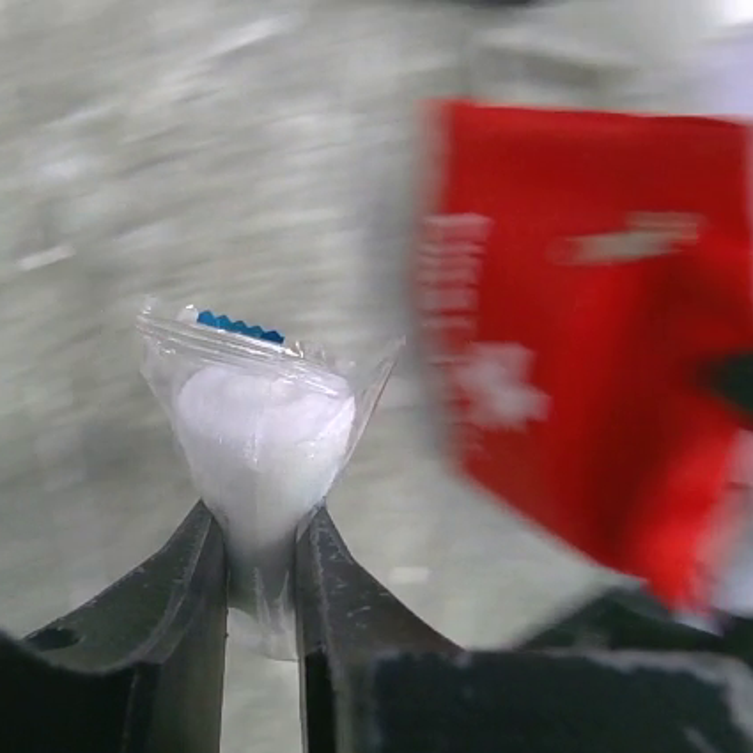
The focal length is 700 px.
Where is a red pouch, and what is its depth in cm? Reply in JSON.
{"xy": [589, 270], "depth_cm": 22.7}
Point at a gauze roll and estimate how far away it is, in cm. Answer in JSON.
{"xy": [266, 438], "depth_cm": 12.6}
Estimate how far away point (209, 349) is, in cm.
13.4
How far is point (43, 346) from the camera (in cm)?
26.3
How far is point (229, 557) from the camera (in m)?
0.109
